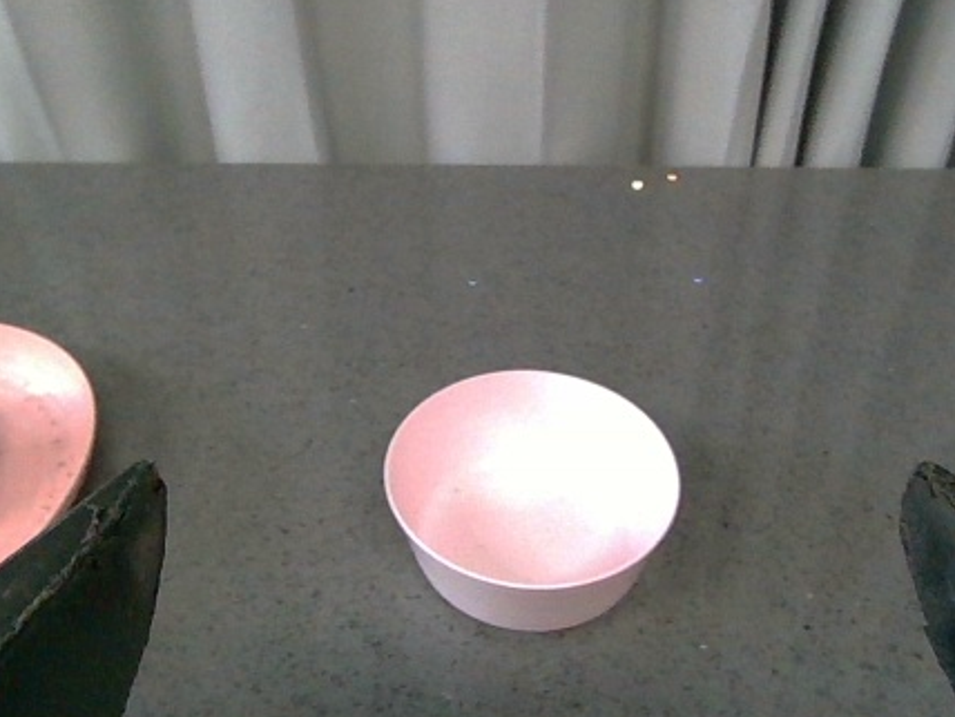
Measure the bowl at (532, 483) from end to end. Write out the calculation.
Physical span ≈ 12.5 cm
Endpoints: (480, 376), (599, 615)
Span in the image = √((599 − 480)² + (615 − 376)²) = 267 px
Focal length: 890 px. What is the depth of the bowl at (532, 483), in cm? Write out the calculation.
Depth = focal length × physical span ÷ span in the image = 890 × 12.5 ÷ 267 = 41.7 cm
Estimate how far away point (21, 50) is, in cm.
67.8
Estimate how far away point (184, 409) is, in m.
0.48
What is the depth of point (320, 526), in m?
0.41
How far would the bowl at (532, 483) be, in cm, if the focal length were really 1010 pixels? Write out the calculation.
Depth = focal length × physical span ÷ span in the image = 1010 × 12.5 ÷ 267 = 47.3 cm
